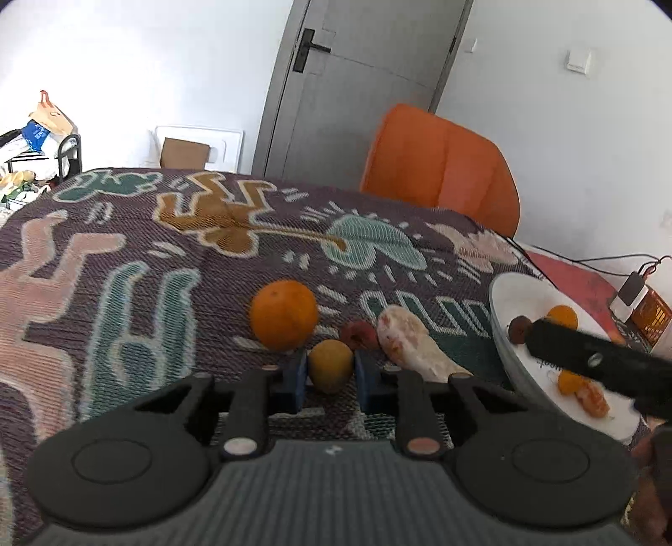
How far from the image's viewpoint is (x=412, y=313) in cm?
23.1

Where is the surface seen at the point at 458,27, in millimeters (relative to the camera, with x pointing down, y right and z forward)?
(-1376, 676, 1180)

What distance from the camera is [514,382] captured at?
0.193 meters

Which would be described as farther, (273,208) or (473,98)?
(473,98)

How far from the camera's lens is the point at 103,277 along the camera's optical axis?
17.7 cm

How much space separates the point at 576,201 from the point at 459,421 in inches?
41.20

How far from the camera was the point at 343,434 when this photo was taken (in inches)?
5.91

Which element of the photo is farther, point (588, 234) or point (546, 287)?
point (588, 234)

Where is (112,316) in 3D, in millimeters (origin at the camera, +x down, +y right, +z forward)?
(22, -136, 156)

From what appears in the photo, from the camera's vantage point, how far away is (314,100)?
1355 mm

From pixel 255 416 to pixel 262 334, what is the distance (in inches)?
4.01

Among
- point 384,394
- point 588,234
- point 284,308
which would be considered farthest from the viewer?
point 588,234

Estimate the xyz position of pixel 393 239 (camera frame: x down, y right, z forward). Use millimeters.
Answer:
(-44, 65, 332)

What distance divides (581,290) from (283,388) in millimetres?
623

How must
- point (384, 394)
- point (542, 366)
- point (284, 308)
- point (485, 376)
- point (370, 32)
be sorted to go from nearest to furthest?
point (384, 394)
point (284, 308)
point (485, 376)
point (542, 366)
point (370, 32)

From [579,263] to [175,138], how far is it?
65.97 inches

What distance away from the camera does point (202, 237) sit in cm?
24.6

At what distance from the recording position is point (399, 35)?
3.939 feet

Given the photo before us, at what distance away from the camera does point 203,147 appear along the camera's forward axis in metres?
1.330

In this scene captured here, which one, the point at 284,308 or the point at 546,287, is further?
the point at 546,287

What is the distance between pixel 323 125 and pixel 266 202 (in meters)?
1.308

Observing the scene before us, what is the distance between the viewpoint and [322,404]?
0.532ft

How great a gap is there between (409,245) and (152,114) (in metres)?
1.510
